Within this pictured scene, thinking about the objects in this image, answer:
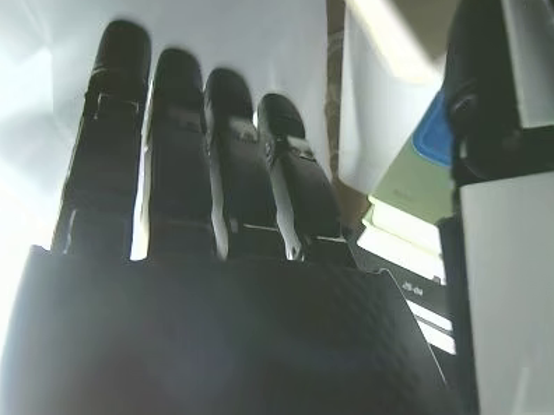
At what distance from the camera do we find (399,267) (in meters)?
0.404

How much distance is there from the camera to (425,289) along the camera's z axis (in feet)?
1.344

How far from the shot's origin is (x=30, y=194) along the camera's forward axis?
320 millimetres

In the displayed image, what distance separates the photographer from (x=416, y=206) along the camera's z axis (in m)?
0.333

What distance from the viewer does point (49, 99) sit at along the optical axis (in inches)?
12.24

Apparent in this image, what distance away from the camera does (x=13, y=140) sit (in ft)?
0.991

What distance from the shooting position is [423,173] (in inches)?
13.77

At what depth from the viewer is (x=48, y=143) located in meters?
0.319
